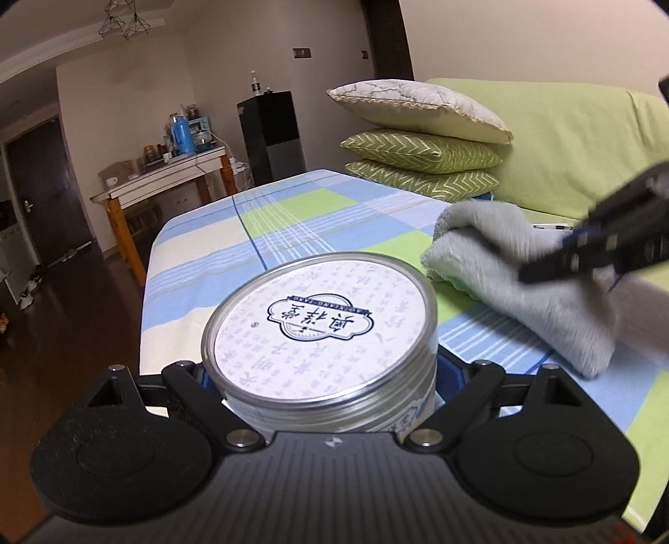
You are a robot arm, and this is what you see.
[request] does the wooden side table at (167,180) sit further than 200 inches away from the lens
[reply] nope
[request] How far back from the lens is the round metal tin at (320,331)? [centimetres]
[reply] 9.6 centimetres
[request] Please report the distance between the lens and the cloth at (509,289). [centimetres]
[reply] 17.6 centimetres
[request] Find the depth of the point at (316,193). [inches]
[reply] 22.6 inches
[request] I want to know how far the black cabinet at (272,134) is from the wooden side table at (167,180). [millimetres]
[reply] 816 millimetres
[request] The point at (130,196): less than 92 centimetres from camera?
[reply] nope
